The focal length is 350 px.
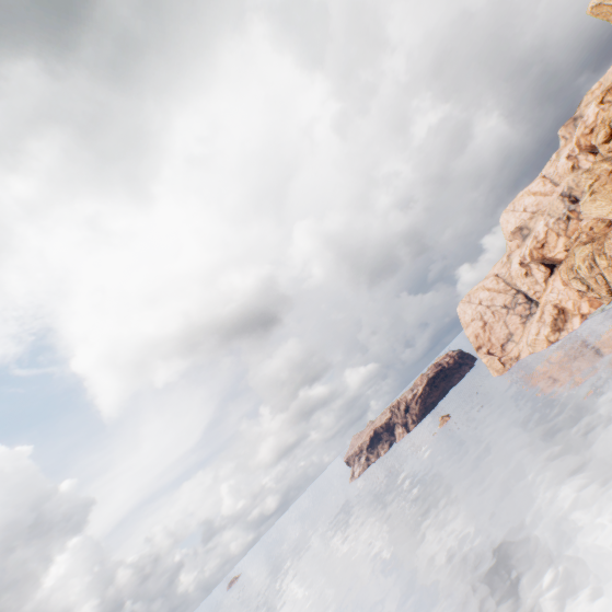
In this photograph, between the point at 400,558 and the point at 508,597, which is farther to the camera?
the point at 400,558

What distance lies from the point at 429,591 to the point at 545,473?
2676cm

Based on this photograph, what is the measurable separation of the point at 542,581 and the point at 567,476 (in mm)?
17082

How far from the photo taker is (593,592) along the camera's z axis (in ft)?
112

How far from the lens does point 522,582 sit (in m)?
42.4

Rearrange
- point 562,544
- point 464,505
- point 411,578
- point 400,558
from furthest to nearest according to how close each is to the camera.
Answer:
point 400,558 > point 464,505 > point 411,578 > point 562,544

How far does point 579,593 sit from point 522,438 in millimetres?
40949

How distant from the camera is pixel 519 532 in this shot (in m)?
50.2

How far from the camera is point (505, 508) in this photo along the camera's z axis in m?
57.7

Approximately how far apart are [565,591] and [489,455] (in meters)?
44.1

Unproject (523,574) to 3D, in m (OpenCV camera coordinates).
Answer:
(27.15, 33.29, 43.37)

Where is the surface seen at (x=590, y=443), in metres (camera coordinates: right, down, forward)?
(43.29, 20.90, 52.86)

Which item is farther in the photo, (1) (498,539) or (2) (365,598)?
(2) (365,598)

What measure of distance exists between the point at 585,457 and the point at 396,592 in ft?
136

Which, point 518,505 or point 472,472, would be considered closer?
point 518,505

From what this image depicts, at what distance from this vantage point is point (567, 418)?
64.1 meters

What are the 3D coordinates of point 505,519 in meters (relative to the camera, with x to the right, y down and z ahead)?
(31.73, 33.84, 55.41)

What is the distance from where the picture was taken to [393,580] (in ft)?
228

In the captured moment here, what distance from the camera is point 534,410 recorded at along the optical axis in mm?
78558

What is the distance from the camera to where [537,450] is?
6407cm

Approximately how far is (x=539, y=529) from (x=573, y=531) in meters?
5.95

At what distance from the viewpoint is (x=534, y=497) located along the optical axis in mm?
53622

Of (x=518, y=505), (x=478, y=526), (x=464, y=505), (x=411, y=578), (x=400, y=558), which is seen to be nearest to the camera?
(x=518, y=505)
